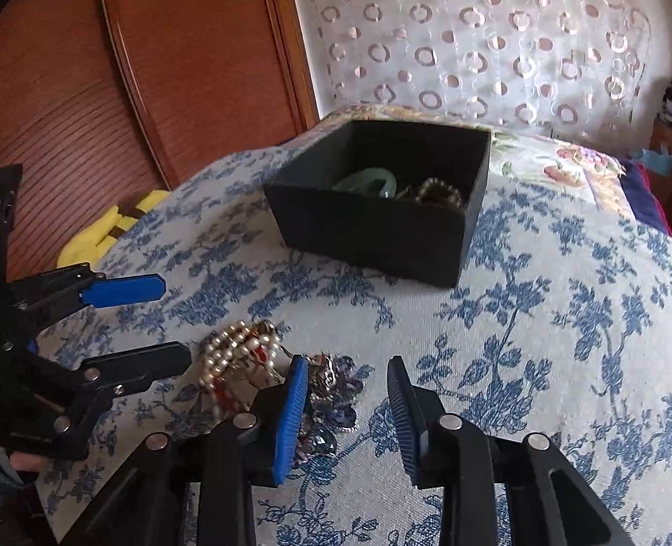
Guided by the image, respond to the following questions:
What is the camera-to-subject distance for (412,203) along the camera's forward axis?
137 millimetres

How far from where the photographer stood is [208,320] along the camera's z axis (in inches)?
7.35

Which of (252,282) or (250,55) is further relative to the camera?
(250,55)

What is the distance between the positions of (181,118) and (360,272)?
93.6 centimetres

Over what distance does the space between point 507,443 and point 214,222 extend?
0.957ft

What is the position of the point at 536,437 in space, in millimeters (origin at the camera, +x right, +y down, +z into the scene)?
(57, 46, 60)

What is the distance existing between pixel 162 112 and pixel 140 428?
3.044ft

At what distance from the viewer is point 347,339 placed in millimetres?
157

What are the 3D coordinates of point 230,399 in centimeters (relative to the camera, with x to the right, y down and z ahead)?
(-5.5, 6.4, 13.5)

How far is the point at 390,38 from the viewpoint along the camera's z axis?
59.26 inches

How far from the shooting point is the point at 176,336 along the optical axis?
0.182 metres

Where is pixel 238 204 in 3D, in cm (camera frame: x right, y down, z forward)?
(-10.2, -7.3, 29.5)

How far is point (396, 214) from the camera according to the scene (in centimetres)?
14.7

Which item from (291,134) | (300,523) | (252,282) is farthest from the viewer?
(291,134)

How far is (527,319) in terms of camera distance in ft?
0.461

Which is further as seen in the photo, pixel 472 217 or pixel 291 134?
pixel 291 134

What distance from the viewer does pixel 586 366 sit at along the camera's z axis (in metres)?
0.110

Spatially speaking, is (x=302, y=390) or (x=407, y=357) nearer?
(x=302, y=390)

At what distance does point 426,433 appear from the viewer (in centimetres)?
7.1

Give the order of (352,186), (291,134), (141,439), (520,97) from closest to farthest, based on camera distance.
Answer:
(141,439)
(352,186)
(291,134)
(520,97)

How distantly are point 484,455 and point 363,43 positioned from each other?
7.451 feet

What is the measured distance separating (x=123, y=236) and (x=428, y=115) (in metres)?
1.316

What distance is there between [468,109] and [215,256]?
79.19 inches
